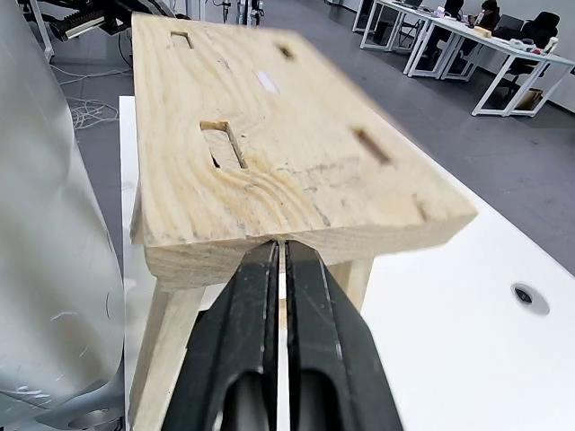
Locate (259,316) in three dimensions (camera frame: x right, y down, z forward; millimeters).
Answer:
(-6, 19, 63)

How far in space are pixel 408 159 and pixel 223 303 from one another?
0.453 feet

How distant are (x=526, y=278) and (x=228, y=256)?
0.533 metres

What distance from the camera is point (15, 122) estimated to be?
0.124 metres

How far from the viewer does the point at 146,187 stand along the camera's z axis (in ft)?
0.332

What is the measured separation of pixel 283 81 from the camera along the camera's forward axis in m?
0.199

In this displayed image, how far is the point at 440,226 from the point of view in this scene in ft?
0.434

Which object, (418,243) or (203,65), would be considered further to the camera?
(203,65)

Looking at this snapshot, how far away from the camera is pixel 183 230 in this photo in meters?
0.091

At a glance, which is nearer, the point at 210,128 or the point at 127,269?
the point at 210,128

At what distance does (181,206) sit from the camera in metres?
0.098

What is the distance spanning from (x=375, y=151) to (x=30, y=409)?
229 mm

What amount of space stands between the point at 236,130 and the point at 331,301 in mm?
106

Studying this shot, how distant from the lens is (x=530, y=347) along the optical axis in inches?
13.86

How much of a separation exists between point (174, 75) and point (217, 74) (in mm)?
28

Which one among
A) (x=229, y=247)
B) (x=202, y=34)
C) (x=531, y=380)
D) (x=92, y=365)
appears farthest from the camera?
(x=531, y=380)

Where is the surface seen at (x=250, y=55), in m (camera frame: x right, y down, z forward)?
(-0.027, -0.142, 0.219)

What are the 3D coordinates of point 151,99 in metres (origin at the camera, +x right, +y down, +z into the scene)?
(-0.070, -0.071, 0.144)

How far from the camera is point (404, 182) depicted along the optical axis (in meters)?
0.139

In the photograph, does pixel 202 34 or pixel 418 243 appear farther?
pixel 202 34

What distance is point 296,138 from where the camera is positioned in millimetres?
147

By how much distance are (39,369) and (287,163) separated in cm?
15.2

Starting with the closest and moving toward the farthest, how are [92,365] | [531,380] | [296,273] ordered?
1. [296,273]
2. [92,365]
3. [531,380]
